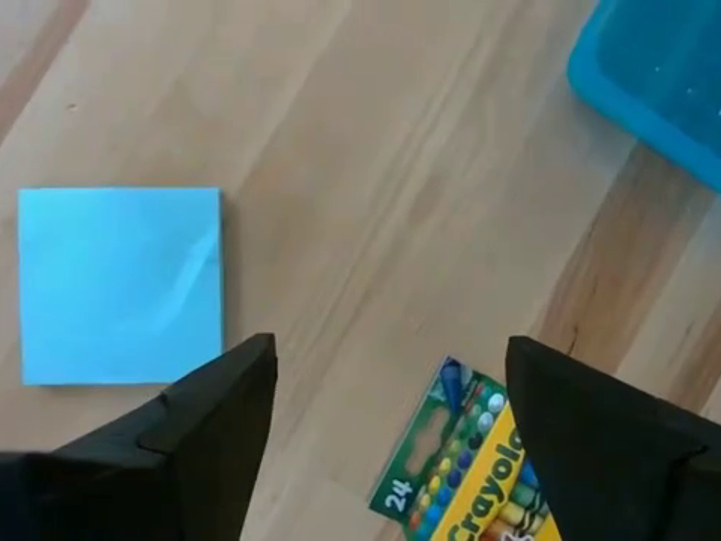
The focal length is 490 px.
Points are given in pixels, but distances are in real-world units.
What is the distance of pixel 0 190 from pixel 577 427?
0.222 meters

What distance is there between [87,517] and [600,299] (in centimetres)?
22.1

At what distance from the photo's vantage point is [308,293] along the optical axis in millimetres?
206

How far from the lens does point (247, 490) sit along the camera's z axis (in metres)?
0.085

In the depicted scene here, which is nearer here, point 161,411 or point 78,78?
point 161,411

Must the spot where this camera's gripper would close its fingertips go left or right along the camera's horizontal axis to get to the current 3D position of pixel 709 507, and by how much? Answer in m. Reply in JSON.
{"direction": "right", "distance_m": 0.030}

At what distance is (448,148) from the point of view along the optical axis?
21.1 centimetres

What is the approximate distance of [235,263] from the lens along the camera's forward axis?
0.203 m

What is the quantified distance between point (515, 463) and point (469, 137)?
14.1cm

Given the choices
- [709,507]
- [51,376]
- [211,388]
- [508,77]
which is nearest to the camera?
[709,507]

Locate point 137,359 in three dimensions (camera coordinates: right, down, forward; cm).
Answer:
(-8.9, 3.6, 19.2)

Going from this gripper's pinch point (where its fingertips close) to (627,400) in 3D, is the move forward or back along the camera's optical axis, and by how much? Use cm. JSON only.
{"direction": "back", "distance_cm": 3.5}

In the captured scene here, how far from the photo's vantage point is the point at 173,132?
0.655ft

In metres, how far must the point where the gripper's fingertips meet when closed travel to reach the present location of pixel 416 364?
0.105

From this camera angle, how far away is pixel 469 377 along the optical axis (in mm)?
210

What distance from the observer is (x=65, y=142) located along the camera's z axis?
7.70 inches

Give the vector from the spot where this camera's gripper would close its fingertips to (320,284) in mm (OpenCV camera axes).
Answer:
(-26, -14, 97)

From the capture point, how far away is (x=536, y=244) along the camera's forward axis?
0.215 meters

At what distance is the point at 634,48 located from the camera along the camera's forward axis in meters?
0.214

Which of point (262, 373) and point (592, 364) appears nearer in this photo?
point (262, 373)

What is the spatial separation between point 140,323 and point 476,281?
0.462 ft

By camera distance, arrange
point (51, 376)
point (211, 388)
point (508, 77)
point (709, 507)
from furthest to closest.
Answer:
point (508, 77)
point (51, 376)
point (211, 388)
point (709, 507)

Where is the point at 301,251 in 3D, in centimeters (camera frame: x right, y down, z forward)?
(-2.5, -0.8, 20.6)

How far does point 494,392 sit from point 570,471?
0.132 meters

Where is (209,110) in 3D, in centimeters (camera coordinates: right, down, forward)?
(-6.3, -6.6, 20.1)

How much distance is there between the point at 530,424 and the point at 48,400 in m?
0.193

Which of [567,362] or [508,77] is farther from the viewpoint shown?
[508,77]
